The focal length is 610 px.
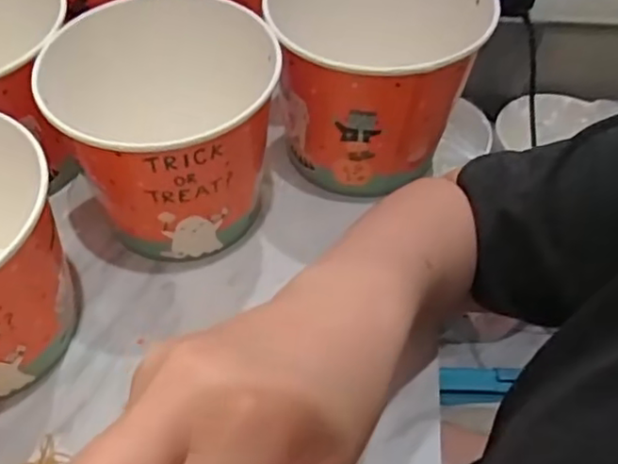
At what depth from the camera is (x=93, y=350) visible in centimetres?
42.4

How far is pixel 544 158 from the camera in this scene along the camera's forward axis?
35.3 cm

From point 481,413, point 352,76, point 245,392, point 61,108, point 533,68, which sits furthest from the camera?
point 533,68

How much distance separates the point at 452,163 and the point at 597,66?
0.795 feet

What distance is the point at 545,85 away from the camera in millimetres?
891

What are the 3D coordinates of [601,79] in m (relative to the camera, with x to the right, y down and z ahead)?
(0.386, -0.199, 0.894)

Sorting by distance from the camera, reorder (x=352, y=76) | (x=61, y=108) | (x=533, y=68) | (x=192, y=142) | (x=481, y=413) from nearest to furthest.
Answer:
1. (x=192, y=142)
2. (x=352, y=76)
3. (x=61, y=108)
4. (x=481, y=413)
5. (x=533, y=68)

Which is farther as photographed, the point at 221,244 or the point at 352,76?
the point at 221,244

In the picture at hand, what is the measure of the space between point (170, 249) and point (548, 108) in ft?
2.090

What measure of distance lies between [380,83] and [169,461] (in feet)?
1.064

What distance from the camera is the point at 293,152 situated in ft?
1.727

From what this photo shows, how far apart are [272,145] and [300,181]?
0.058 metres

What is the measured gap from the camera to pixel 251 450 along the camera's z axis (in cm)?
14.8

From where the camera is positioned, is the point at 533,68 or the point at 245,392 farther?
the point at 533,68

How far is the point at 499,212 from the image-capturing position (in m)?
0.348

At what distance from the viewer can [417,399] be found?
1.348 ft

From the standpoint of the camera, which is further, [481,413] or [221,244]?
[481,413]

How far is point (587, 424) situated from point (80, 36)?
0.409 metres

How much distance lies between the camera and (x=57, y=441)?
1.224 feet

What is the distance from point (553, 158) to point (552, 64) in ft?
1.911

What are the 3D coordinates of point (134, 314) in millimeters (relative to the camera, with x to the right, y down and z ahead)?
(-131, 61, 445)

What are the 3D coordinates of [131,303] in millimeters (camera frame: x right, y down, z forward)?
(-134, 53, 451)

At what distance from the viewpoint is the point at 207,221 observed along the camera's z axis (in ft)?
1.456
